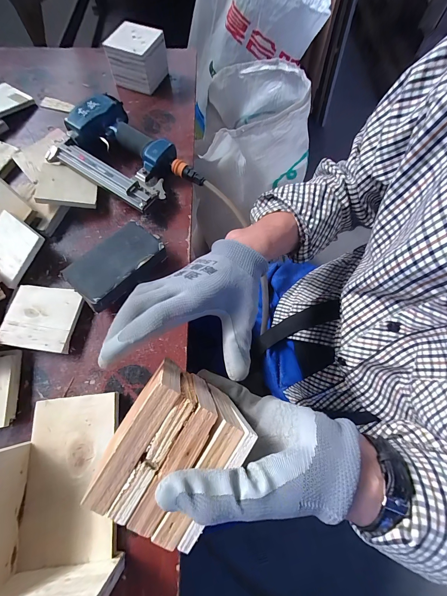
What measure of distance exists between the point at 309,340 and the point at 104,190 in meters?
0.433

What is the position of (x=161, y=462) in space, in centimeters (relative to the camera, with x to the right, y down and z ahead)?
(-4.2, 11.1, 17.8)

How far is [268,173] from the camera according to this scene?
0.542m

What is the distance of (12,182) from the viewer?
48.3 centimetres

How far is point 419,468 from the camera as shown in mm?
209

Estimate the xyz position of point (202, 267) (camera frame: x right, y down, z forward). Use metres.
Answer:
(-0.021, -0.029, 0.253)

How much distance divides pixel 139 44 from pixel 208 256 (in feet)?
1.728

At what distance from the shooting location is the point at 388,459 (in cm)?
19.7

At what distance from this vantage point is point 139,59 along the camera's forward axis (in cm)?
51.0

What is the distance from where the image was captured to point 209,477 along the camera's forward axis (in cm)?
17.1

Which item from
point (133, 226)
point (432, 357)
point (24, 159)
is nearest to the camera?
point (432, 357)

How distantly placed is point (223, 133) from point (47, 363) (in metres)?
0.477

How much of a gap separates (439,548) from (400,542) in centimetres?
2.9

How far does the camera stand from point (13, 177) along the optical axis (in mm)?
482

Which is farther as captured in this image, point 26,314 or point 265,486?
point 26,314

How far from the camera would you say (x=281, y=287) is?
1.655ft

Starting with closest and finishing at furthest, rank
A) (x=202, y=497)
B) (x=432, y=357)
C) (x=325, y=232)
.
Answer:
(x=202, y=497)
(x=432, y=357)
(x=325, y=232)

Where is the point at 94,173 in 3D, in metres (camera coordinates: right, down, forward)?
(-0.220, -0.211, 0.448)

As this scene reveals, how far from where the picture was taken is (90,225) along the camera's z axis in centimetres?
45.7

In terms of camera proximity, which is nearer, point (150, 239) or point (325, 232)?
point (325, 232)

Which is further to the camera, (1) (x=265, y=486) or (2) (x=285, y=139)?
(2) (x=285, y=139)

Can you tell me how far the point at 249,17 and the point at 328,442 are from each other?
3.610ft
